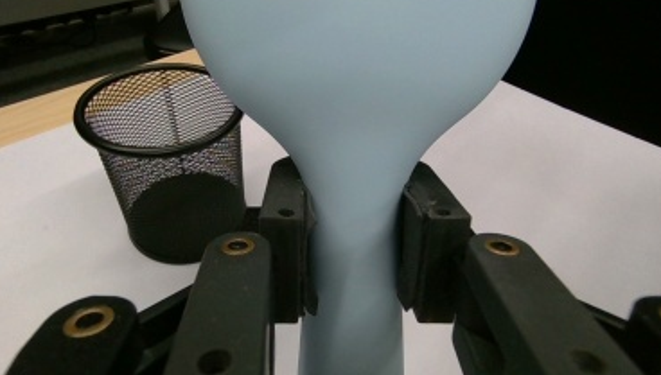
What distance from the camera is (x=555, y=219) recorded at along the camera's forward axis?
0.321 m

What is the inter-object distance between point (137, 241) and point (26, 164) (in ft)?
0.463

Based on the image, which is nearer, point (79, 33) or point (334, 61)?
point (334, 61)

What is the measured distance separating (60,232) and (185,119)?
0.385ft

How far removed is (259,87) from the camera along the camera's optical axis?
0.263 ft

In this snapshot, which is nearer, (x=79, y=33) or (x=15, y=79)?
(x=15, y=79)

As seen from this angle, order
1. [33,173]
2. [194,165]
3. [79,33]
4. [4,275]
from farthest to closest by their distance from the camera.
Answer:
[79,33] → [33,173] → [4,275] → [194,165]

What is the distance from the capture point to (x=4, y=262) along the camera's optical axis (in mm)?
243

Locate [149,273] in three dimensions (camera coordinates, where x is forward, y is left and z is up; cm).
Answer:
(24.9, 11.7, -5.6)

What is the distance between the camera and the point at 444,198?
88mm

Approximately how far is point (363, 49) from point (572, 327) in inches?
2.16

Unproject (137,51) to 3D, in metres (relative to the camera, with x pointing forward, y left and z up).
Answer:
(1.701, 0.857, 0.605)

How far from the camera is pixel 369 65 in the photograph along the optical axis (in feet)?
0.237

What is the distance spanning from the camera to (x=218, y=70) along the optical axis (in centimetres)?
8.4

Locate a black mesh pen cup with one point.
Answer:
[164, 162]

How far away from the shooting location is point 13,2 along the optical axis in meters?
1.249

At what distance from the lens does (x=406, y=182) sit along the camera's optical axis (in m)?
0.094

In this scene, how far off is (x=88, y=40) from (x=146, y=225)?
1.915m
